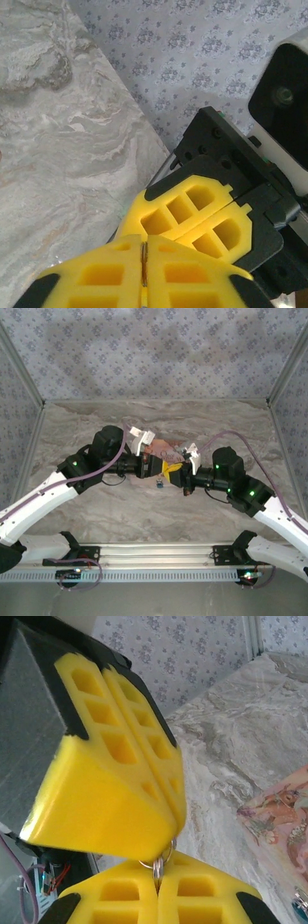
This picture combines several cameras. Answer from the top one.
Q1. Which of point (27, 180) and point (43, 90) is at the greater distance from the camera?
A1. point (43, 90)

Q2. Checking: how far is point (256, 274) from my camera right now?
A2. about 14.0cm

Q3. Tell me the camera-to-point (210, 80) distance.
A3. about 64.3cm

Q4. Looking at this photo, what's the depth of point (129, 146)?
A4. about 60.2cm

